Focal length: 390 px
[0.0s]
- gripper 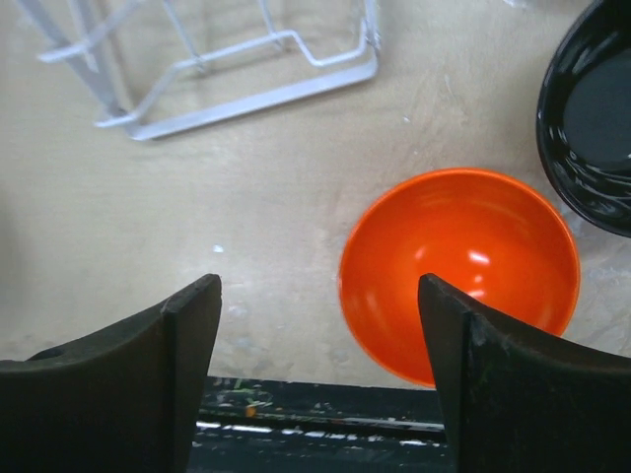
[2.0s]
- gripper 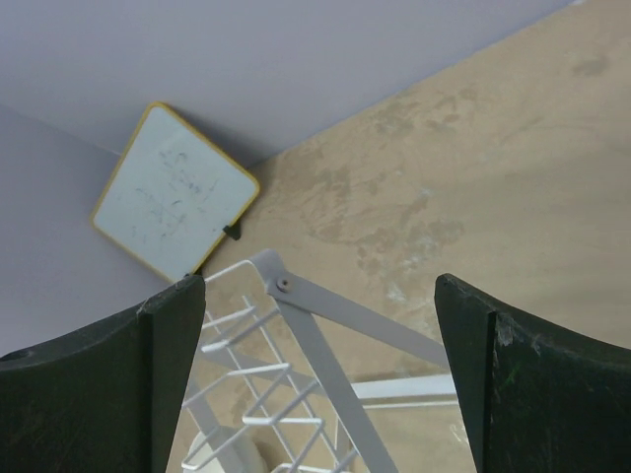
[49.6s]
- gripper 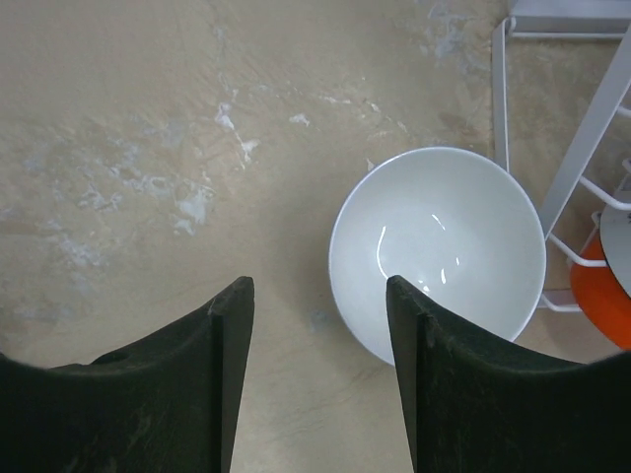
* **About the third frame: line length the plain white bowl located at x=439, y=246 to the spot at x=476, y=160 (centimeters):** 5.7
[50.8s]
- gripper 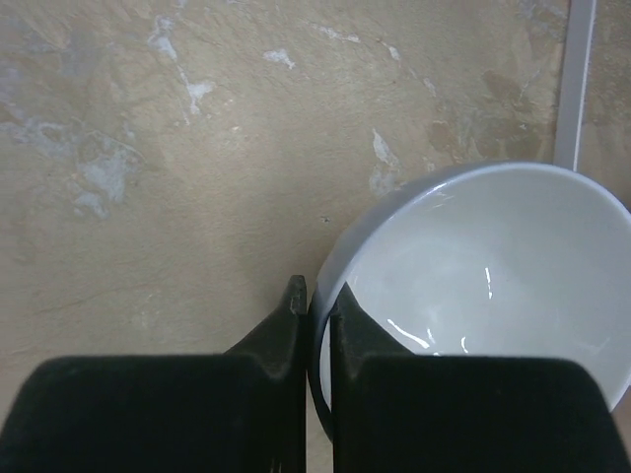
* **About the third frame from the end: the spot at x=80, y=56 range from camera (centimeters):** 51.2
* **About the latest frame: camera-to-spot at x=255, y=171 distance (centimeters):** 17.2
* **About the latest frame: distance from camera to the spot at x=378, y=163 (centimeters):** 17.9
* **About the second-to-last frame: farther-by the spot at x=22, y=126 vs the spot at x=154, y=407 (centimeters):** 17.9
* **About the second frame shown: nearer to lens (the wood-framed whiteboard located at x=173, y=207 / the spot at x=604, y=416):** spot at x=604, y=416
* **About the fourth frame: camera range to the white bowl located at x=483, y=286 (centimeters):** 17.0
